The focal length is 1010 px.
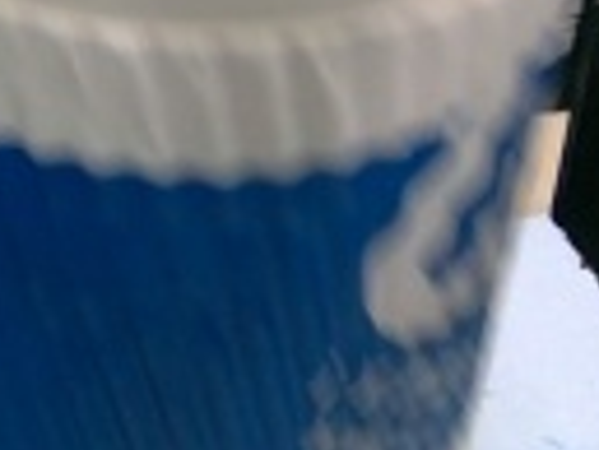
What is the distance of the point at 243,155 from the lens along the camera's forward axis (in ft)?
0.215

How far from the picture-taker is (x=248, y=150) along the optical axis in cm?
6.5

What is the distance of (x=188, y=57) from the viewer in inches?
2.45

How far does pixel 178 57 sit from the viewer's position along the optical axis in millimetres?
62

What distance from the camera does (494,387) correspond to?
494 mm
